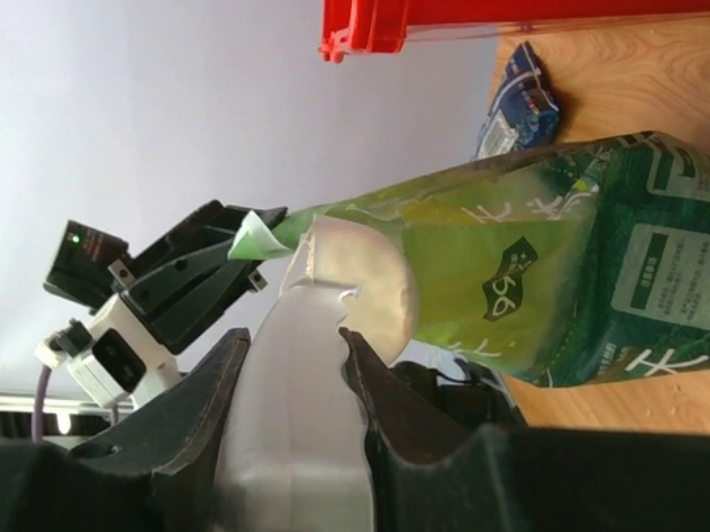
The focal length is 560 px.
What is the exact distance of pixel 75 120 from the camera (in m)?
0.83

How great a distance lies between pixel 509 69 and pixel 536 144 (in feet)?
0.45

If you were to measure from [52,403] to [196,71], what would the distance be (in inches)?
26.17

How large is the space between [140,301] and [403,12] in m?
0.25

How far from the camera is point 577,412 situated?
53.3 centimetres

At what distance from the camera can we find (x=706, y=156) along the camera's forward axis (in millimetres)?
290

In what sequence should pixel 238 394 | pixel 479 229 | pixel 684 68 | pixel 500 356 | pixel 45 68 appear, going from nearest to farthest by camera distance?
pixel 238 394, pixel 479 229, pixel 500 356, pixel 684 68, pixel 45 68

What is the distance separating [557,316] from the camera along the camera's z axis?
0.909ft

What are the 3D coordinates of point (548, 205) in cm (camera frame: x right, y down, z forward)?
(8.7, -2.7, 26.7)

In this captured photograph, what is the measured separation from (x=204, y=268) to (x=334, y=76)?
1.803 feet

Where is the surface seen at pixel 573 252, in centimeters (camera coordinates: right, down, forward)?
(9.9, -0.6, 27.0)

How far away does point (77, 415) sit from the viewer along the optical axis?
0.99m

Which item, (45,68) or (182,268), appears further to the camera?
(45,68)

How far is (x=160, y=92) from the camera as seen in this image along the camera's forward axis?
2.711 ft

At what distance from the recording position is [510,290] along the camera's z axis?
10.34 inches

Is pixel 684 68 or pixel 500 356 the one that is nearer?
pixel 500 356

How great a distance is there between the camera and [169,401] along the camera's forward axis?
9.4cm

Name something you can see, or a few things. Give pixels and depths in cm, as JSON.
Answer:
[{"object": "pale grey scoop", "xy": [298, 475], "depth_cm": 7.6}]
